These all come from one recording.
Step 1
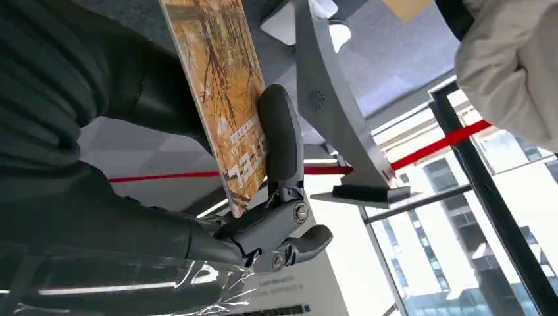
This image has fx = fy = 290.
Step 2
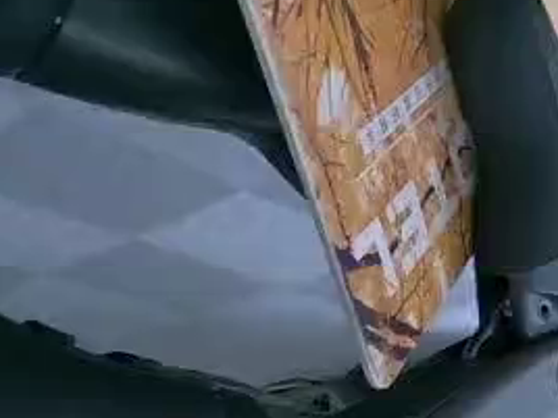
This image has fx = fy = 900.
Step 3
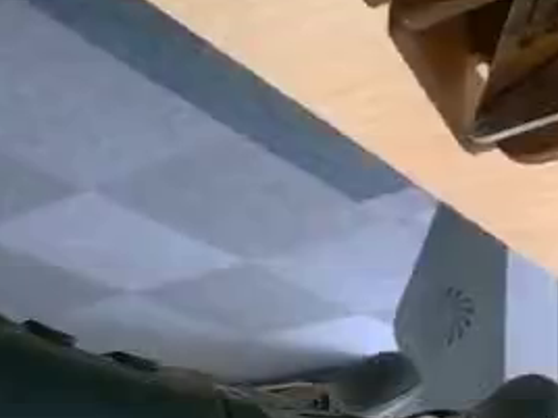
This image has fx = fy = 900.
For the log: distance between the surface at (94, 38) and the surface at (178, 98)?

0.21 m

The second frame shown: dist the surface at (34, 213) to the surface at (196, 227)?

0.38 m

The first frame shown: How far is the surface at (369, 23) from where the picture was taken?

1.71 m

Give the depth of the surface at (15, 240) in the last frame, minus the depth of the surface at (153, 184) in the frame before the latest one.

0.35 m

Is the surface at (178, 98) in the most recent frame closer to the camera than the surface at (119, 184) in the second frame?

yep

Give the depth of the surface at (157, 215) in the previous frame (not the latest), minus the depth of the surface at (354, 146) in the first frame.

1.24 m

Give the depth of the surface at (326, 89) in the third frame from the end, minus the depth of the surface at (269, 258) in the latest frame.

-1.33 m

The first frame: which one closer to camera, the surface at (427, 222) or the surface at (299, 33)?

the surface at (299, 33)

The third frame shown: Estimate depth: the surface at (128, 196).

2.27 m

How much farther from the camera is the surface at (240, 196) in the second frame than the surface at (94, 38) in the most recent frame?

0.53 m

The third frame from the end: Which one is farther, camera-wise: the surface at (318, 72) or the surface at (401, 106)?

the surface at (401, 106)

